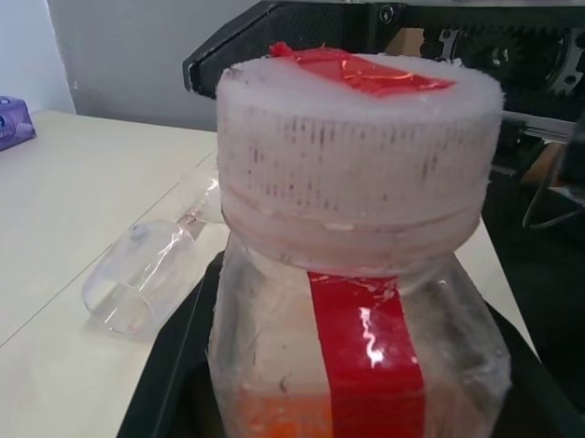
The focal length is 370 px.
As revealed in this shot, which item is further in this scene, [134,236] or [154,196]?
[154,196]

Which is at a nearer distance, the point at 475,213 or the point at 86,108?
the point at 475,213

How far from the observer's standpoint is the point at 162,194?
469mm

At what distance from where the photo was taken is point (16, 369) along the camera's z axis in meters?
0.251

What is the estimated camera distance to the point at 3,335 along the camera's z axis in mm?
276

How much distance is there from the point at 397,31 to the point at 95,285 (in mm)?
305

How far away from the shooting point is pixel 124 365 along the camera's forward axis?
25.6 centimetres

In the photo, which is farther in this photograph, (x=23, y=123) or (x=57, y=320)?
(x=23, y=123)

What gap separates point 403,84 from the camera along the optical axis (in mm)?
63

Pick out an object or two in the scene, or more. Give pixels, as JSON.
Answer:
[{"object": "wine glass", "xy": [146, 280]}]

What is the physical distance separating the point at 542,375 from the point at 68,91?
3.164ft

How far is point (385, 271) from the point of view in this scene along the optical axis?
0.198 feet

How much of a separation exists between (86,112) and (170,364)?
92.9 cm

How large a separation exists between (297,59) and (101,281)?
0.307 metres

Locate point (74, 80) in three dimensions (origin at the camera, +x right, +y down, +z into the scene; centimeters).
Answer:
(-47.6, -30.3, 79.4)

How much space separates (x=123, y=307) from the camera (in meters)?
0.298

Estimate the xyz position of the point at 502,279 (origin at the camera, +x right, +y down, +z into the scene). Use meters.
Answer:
(0.201, 0.058, 0.348)

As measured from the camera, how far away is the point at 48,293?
12.33 inches
